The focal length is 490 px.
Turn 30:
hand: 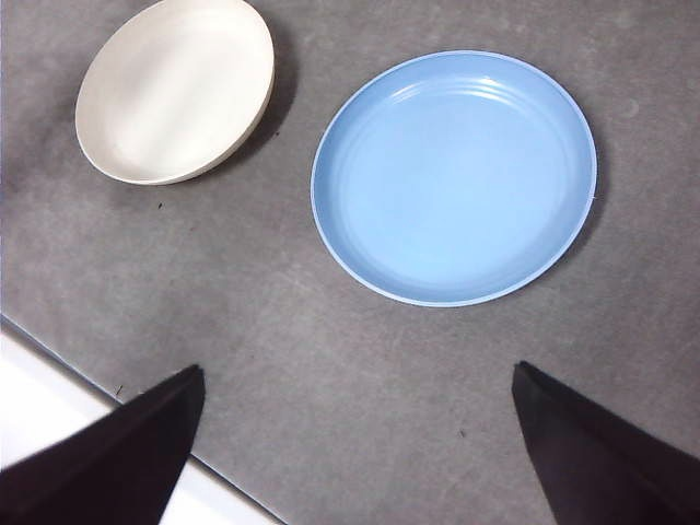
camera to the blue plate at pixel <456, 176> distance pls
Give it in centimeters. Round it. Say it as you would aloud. Thirty-seven centimetres.
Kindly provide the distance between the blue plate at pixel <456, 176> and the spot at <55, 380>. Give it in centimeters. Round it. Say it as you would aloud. Thirty-six centimetres.
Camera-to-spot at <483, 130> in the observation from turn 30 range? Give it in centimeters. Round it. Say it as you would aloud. Thirty-seven centimetres.
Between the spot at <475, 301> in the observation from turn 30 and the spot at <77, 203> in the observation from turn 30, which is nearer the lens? The spot at <475, 301> in the observation from turn 30.
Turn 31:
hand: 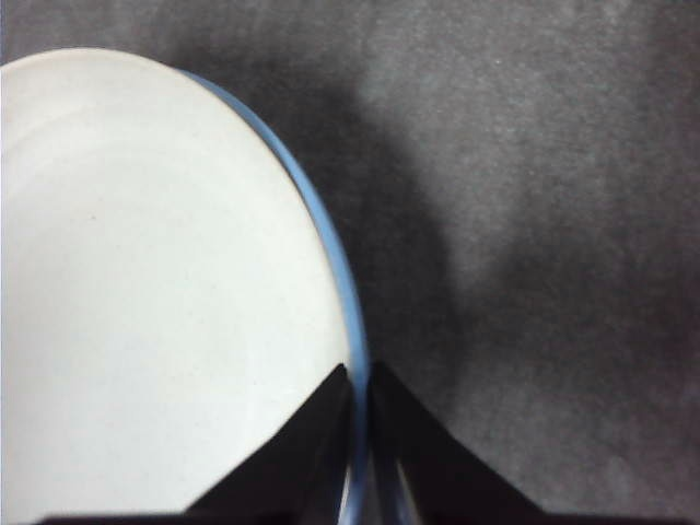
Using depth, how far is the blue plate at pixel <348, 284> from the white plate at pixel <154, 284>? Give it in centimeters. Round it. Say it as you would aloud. Eight centimetres.
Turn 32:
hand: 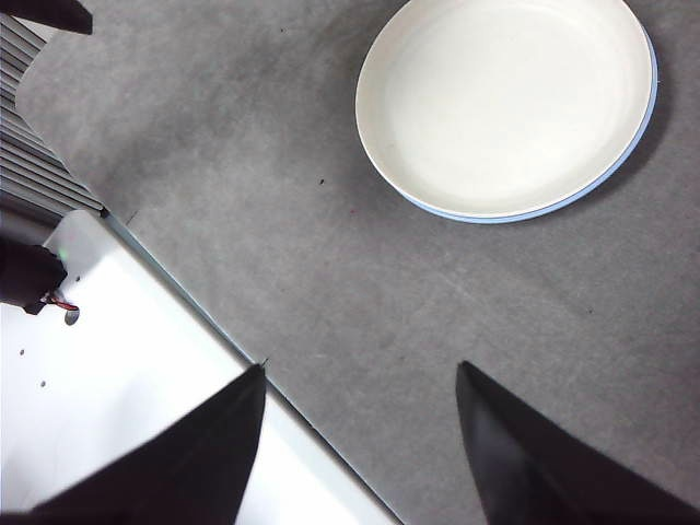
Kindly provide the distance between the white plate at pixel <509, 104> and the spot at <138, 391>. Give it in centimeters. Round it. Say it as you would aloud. Thirty-eight centimetres.
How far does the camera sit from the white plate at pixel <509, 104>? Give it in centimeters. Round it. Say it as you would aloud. Thirty-seven centimetres.
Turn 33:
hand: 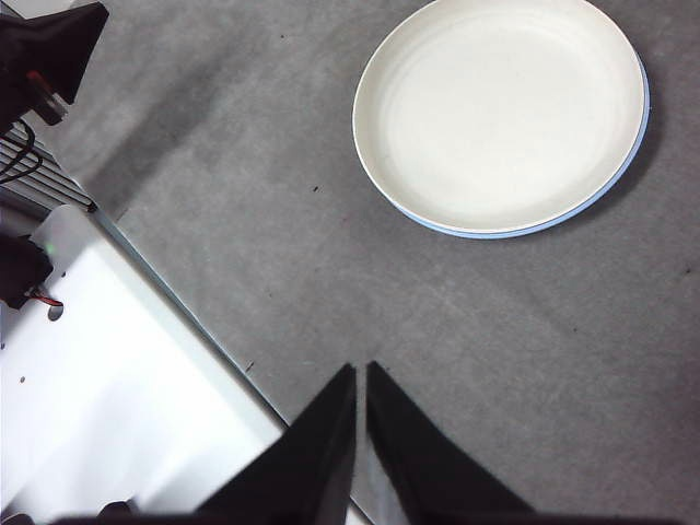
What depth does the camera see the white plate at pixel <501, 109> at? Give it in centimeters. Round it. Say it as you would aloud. Thirty-eight centimetres.
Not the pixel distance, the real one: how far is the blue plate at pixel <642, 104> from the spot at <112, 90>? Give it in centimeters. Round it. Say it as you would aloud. Fifty-three centimetres.
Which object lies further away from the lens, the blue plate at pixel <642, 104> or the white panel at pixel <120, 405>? The white panel.
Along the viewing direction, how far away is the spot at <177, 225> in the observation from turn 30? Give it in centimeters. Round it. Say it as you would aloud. Forty-three centimetres.
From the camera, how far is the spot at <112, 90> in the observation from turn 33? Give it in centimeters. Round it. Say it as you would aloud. Fifty-six centimetres.
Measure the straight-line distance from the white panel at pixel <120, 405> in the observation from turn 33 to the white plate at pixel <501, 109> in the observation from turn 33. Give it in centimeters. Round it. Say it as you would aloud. Thirty-nine centimetres.
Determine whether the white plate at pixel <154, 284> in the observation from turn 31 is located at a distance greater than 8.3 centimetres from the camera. Yes.
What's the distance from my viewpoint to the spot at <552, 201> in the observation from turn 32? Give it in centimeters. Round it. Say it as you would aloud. Thirty-two centimetres.
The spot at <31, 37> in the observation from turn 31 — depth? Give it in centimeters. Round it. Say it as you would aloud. Twenty-three centimetres.
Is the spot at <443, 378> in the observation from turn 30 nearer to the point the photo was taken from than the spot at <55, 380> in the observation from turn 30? Yes.
